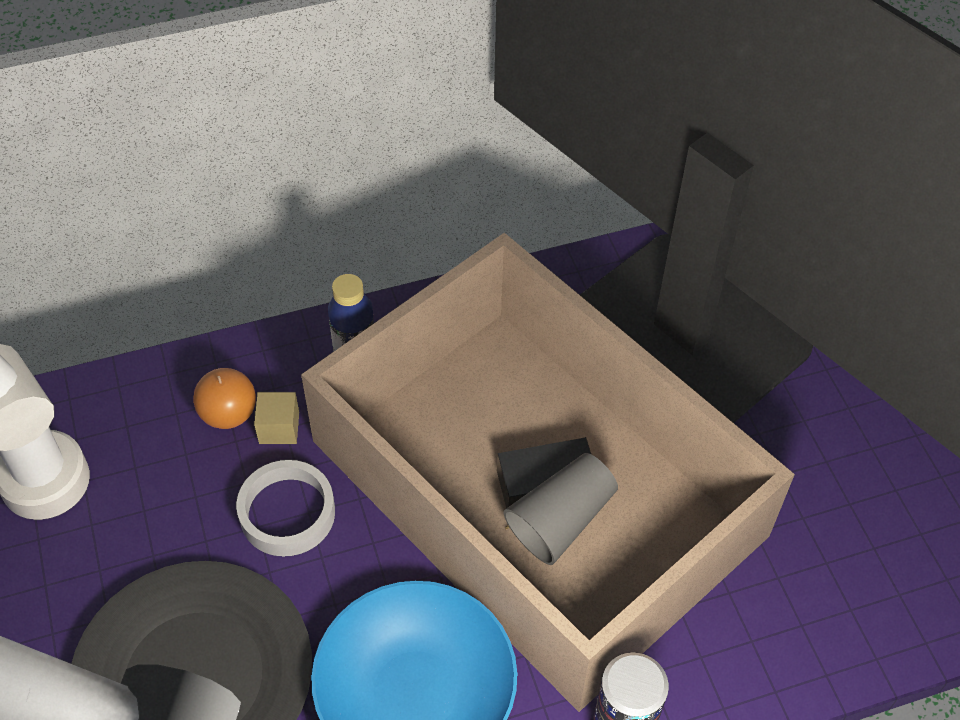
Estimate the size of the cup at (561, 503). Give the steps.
True span ≈ 10.9 cm
Edges: (522, 543), (602, 463)
Span in pixels = sqrt((602 - 522)^2 + (543 - 463)^2) = 113 px
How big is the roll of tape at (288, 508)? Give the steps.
True span ≈ 9.3 cm
Edges: (237, 508), (334, 508)
Span in pixels = 334 - 237 = 97 px
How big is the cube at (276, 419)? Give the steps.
True span ≈ 5.1 cm
Edges: (276, 392), (276, 443)
Span in pixels = 443 - 392 = 51 px
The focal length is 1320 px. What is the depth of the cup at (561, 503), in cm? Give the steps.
Distance = focal length * true span / span in pixels = 1320 * 10.9 / 113 = 127.3 cm
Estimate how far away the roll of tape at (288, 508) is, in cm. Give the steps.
Distance = focal length * true span / span in pixels = 1320 * 9.3 / 97 = 126.6 cm
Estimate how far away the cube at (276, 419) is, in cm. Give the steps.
Distance = focal length * true span / span in pixels = 1320 * 5.1 / 51 = 132.0 cm
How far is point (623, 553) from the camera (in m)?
1.265
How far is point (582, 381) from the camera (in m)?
1.368
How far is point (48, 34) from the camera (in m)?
2.835
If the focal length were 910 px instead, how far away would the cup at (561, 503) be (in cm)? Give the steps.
Distance = focal length * true span / span in pixels = 910 * 10.9 / 113 = 87.8 cm
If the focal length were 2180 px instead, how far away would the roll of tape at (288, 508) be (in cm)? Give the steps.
Distance = focal length * true span / span in pixels = 2180 * 9.3 / 97 = 209.0 cm
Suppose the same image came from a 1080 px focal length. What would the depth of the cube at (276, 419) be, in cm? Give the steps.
Distance = focal length * true span / span in pixels = 1080 * 5.1 / 51 = 108.0 cm
